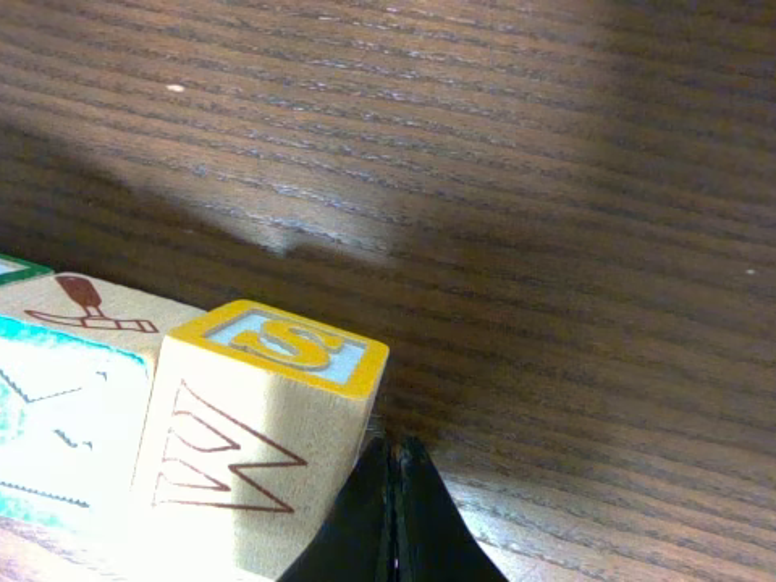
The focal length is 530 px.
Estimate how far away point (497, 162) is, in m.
0.091
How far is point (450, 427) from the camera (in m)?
0.099
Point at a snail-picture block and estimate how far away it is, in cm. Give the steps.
Location: (265, 387)
Edge pixels: (149, 409), (349, 468)
Apparent size = √((349 − 149)² + (468 − 409)²) = 209 px
Physical size ≈ 2.9 cm
Depth = focal length × physical size ÷ apparent size = 530 × 2.9 ÷ 209 = 7.4 cm
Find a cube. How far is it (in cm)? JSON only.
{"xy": [47, 348], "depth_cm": 7.4}
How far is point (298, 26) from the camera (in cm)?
9.2
